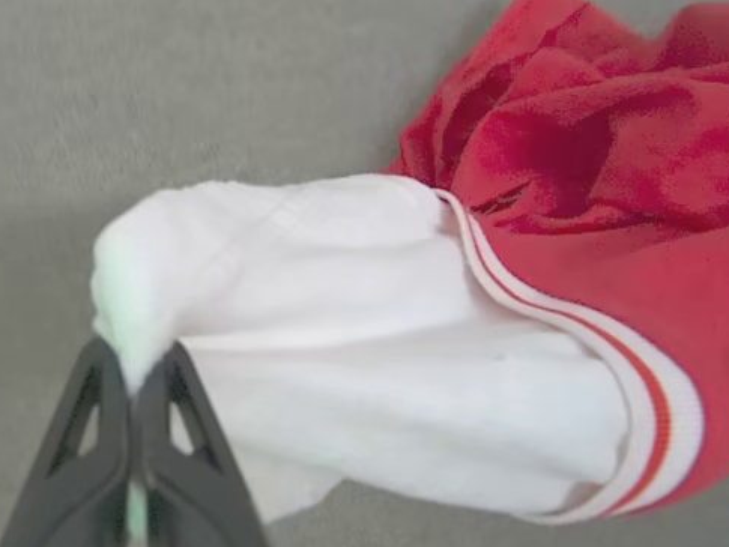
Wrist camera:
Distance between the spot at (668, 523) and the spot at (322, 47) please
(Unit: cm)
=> Roughly 22.7 cm.
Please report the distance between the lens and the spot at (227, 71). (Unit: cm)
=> The depth is 31.9 cm.
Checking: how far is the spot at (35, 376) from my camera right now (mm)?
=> About 252 mm.
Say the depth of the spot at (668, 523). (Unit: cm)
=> I'd say 30.2 cm.
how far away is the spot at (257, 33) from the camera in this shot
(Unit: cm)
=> About 33.1 cm.
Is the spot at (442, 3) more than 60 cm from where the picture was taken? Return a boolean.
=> False
